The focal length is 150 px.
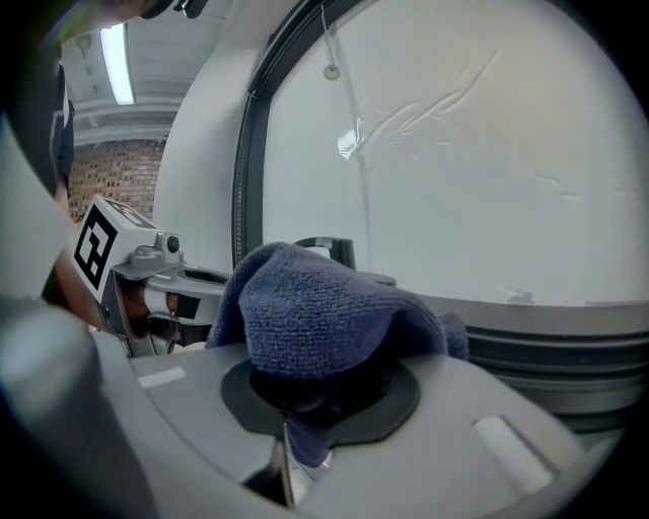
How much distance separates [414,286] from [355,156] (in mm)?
183

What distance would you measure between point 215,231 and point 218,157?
283 millimetres

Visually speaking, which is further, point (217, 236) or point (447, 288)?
point (217, 236)

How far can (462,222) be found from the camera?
4.15 inches

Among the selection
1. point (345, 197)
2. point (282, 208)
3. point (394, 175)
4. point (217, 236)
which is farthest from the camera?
point (217, 236)

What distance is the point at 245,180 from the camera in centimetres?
43.9

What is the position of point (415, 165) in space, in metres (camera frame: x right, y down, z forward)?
(0.094, -0.094, 0.131)

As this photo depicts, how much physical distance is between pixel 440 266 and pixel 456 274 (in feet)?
0.06

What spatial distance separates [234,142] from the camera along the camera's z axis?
470 millimetres

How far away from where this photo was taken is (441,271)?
0.403 ft

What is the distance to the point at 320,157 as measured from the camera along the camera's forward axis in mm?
246

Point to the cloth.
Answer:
(315,304)

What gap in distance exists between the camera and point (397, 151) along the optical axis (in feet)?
0.47

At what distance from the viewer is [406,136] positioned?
13.2 cm

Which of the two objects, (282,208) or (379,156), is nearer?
(379,156)

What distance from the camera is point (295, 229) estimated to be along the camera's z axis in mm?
324

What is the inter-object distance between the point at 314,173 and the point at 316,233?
0.367ft

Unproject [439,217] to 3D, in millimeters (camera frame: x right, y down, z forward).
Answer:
(107, -37, 121)
